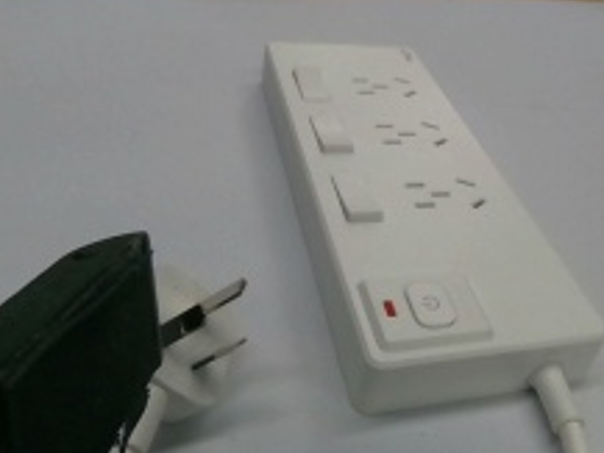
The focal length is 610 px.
(1) What's the z-distance of point (34, 173) from the camera? (Unit: centimeters) Digits only.
Solution: 26.7
(2) Tell me how far it is between the plug at pixel (196, 337) and point (340, 407). (Unit: centimeters) Digits only.
Solution: 5.3
(3) Which is the more distant of the plug at pixel (196, 337) and point (533, 56)?
Solution: point (533, 56)
(4) As seen in the photo, which lies farther from the camera: point (340, 407) or point (199, 87)?
Solution: point (199, 87)
